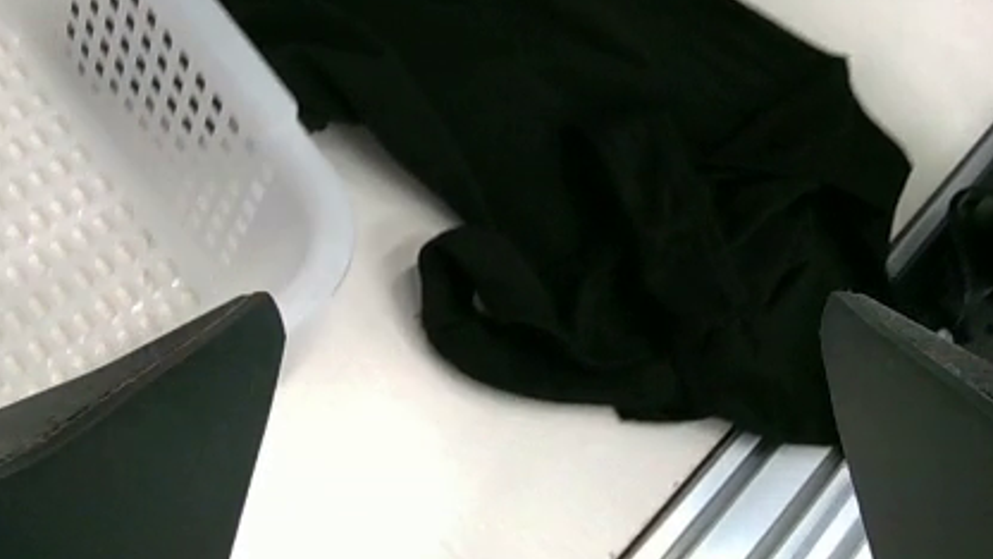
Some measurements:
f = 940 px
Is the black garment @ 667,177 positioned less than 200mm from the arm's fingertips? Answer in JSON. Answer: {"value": false}
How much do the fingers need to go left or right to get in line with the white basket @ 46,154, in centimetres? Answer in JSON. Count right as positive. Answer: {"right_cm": -21.7}
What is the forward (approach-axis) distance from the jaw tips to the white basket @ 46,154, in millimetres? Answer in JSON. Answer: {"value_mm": 186}
